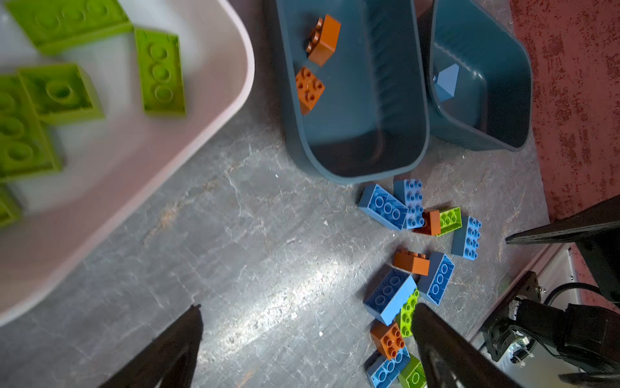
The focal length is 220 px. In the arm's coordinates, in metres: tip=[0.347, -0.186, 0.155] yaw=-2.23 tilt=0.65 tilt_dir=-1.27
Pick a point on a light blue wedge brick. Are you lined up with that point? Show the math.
Light blue wedge brick: pixel (446, 83)
Going straight down, the gripper lands at: (248, 253)
Offset right in the picture ≈ 0.267 m
Offset up in the picture ≈ 0.208 m
Picture right, in the arm's axes = (cos(yaw), sin(yaw)) = (cos(-2.23), sin(-2.23)) = (-0.612, -0.790)
Picture up, in the arm's axes = (-sin(yaw), cos(yaw)) = (0.790, -0.612)
Move = offset right × picture right + offset up × picture up = 0.267 × (-0.612, -0.790) + 0.208 × (0.790, -0.612) = (0.001, -0.338) m
Goal = tip + move = (0.347, -0.186) + (0.001, -0.338) = (0.348, -0.524) m
Distance to move = √(0.001² + (-0.338)²) = 0.338 m
Lined up (within 0.02 m)? 0.338 ≥ 0.02, so no
